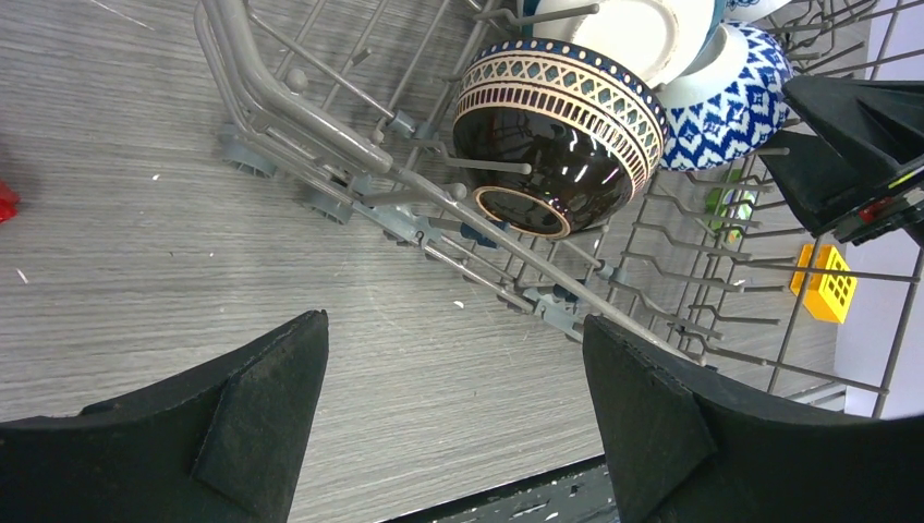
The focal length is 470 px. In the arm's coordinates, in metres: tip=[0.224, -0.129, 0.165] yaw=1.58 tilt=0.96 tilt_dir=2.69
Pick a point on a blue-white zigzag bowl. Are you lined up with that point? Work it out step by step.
Blue-white zigzag bowl: pixel (722, 104)
Where the gripper would land if lowered vertically: (316, 283)
Offset right in the image ≈ 0.223 m
Offset up in the image ≈ 0.112 m
Image right, in the arm's axes = (cos(yaw), sin(yaw)) = (cos(1.58), sin(1.58)) = (-0.009, 1.000)
Image up, in the arm's axes = (-sin(yaw), cos(yaw)) = (-1.000, -0.009)
Move = offset right × image right + offset up × image up = 0.223 × (-0.009, 1.000) + 0.112 × (-1.000, -0.009) = (-0.114, 0.222) m
New position = tip + move = (0.224, -0.129) + (-0.114, 0.222) = (0.110, 0.093) m
Length of the move = √((-0.114)² + 0.222²) = 0.250 m
Lined up (within 0.02 m)? 0.250 ≥ 0.02, so no
